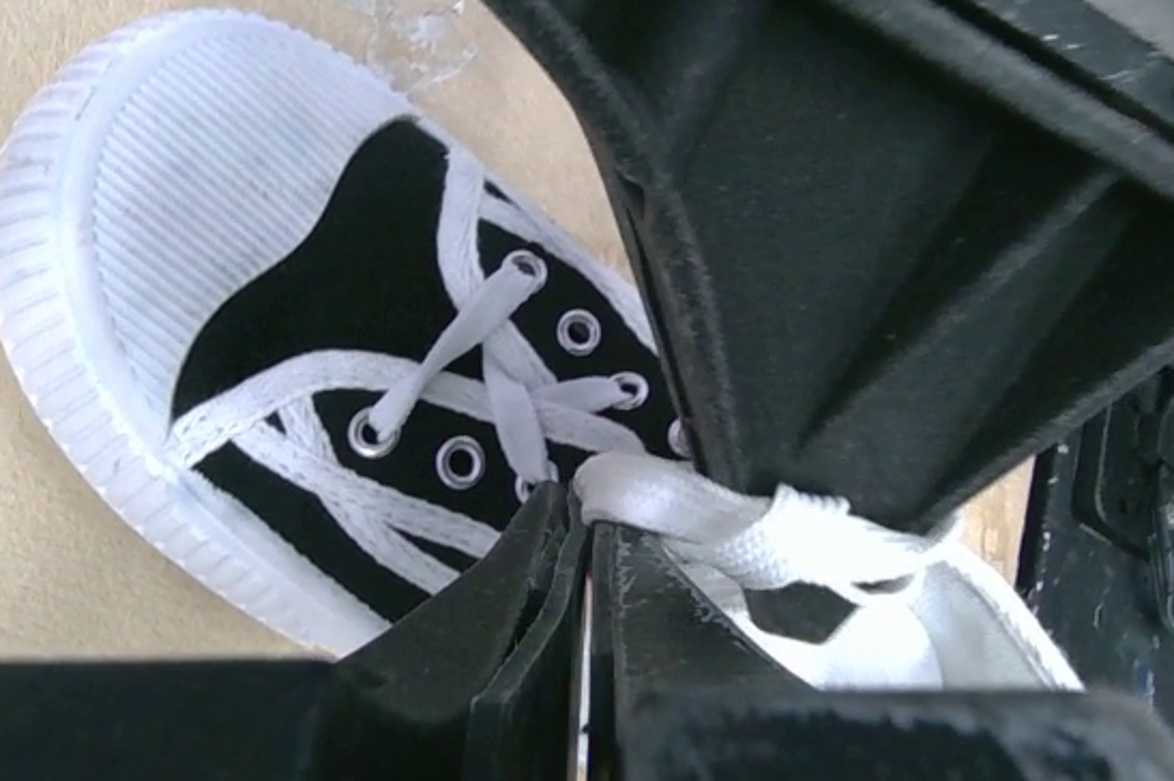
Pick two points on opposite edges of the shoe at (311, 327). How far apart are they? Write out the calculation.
Actual span ≈ 8.8 cm
Edges: (140, 533), (462, 148)
Apparent span = √((462 − 140)² + (533 − 148)²) = 502 px
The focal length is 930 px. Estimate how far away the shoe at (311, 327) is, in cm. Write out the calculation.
Distance from the camera = focal length × actual span / apparent span = 930 × 8.8 / 502 = 16.3 cm
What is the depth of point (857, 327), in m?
0.10
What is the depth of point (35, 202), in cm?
14.4
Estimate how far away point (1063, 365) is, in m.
0.10
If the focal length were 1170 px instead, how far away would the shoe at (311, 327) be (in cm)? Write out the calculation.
Distance from the camera = focal length × actual span / apparent span = 1170 × 8.8 / 502 = 20.5 cm
